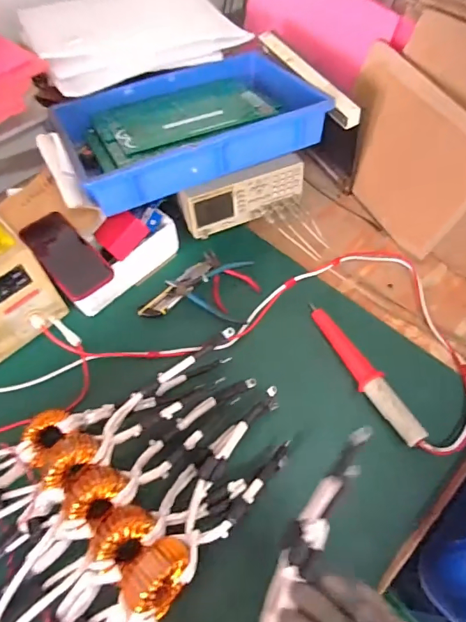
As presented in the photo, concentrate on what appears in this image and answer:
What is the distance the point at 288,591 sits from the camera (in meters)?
0.325

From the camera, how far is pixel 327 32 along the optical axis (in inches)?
32.87

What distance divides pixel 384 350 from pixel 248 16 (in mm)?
778

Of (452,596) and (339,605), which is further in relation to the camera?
(452,596)

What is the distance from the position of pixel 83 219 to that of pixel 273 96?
1.418 ft

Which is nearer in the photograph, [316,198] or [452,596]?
[452,596]

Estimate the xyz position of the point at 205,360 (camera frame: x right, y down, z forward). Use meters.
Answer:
(-0.042, 0.075, 0.639)

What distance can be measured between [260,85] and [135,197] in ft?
1.287

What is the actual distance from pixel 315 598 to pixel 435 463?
30.7cm

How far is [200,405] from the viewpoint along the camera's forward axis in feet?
1.916

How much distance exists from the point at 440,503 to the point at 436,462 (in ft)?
0.168

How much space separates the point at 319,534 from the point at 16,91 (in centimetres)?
79.0

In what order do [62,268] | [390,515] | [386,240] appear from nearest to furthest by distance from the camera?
[390,515] < [386,240] < [62,268]

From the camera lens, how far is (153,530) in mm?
475

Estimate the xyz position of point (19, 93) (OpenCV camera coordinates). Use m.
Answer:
(-0.361, -0.367, 0.708)

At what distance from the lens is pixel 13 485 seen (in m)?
0.534

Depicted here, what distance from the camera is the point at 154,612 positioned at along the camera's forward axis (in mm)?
432

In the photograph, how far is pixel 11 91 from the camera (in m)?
0.699

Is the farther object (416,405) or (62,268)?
(62,268)

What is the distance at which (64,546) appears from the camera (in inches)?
19.48

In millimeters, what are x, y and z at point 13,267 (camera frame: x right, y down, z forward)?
(-298, -59, 569)

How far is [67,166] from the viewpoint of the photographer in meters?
0.623

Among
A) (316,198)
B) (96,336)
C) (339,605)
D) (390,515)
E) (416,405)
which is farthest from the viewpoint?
(316,198)
